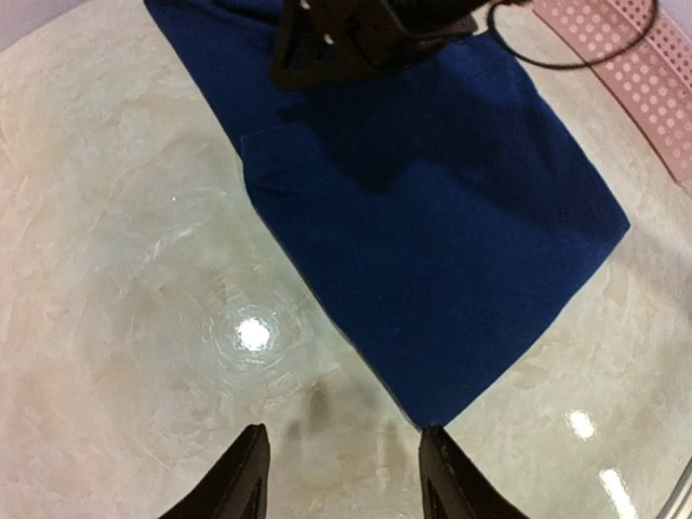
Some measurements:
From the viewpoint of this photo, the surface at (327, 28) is 137 mm away.
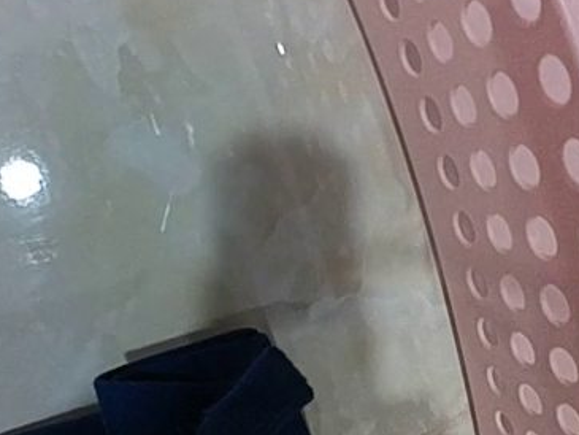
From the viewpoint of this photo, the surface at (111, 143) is 133 mm away.
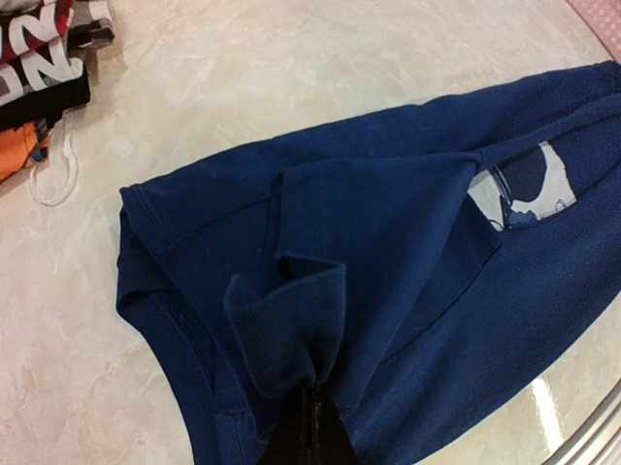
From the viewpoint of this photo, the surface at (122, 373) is 172 mm away.
